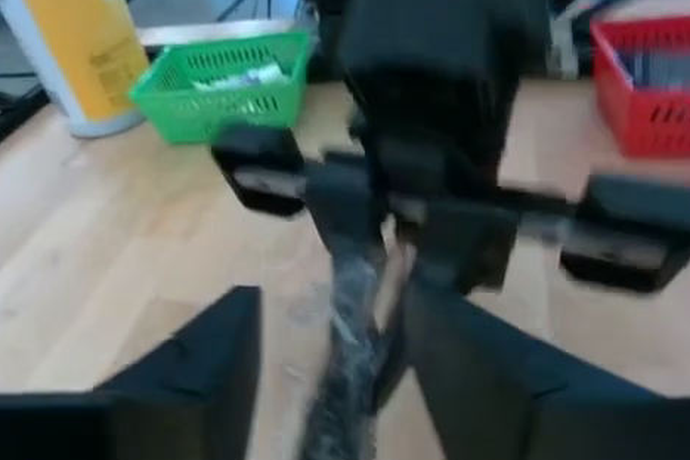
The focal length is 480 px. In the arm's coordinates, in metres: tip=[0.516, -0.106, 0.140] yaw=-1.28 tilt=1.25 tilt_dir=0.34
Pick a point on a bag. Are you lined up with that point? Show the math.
Bag: at (349, 324)
Where the gripper would land if lowered vertically: below the picture
Gap right in the picture ≈ 0.003 m
Gap up in the picture ≈ 0.021 m
Picture right, in the arm's axes = (cos(yaw), sin(yaw)) = (cos(-1.28), sin(-1.28)) = (0.287, -0.958)
Picture up, in the arm's axes = (-sin(yaw), cos(yaw)) = (0.958, 0.287)
Move = gap right × picture right + gap up × picture up = 0.003 × (0.287, -0.958) + 0.021 × (0.958, 0.287) = (0.021, 0.003) m
Goal = tip + move = (0.516, -0.106) + (0.021, 0.003) = (0.537, -0.103) m
Distance to move = √(0.021² + 0.003²) = 0.021 m
Lined up (within 0.02 m)? 0.021 ≥ 0.02, so no
